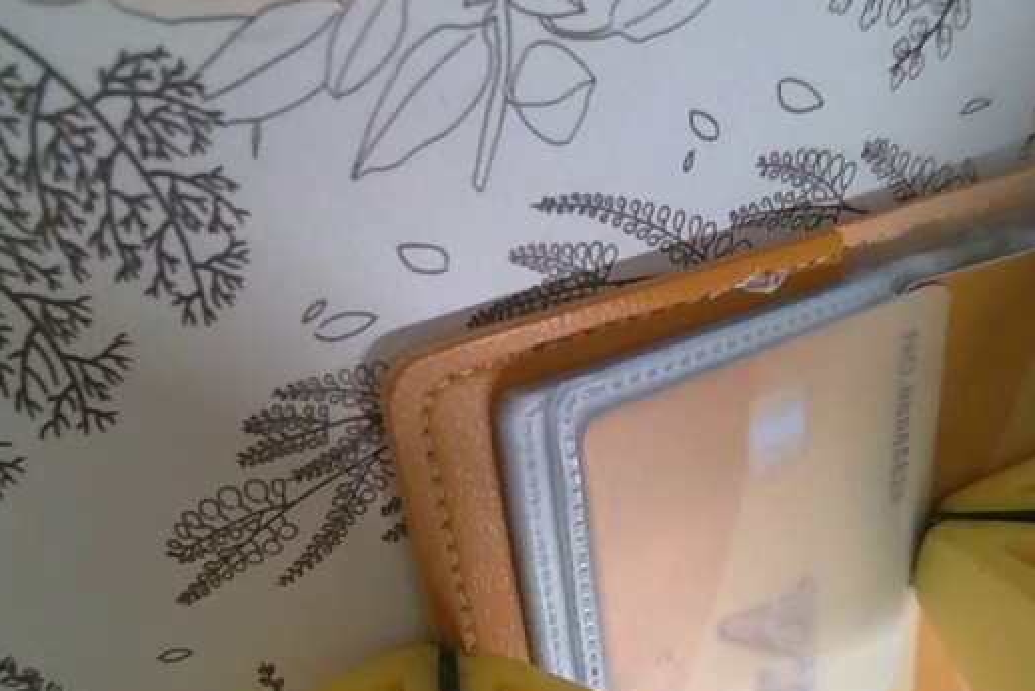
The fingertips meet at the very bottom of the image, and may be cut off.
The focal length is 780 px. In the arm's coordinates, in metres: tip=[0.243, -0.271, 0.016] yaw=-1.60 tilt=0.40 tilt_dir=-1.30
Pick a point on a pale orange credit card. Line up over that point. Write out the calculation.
Pale orange credit card: pixel (749, 523)
Going straight down, the gripper lands at: (439, 670)
Offset right in the image ≈ 0.040 m
Offset up in the image ≈ 0.016 m
Image right, in the arm's axes = (cos(yaw), sin(yaw)) = (cos(-1.60), sin(-1.60)) = (-0.029, -1.000)
Image up, in the arm's axes = (-sin(yaw), cos(yaw)) = (1.000, -0.029)
Move = offset right × image right + offset up × image up = 0.040 × (-0.029, -1.000) + 0.016 × (1.000, -0.029) = (0.015, -0.040) m
New position = tip + move = (0.243, -0.271) + (0.015, -0.040) = (0.258, -0.311) m
Distance to move = √(0.015² + (-0.040)²) = 0.043 m
Lined up before moving (within 0.02 m)? 0.043 ≥ 0.02, so no
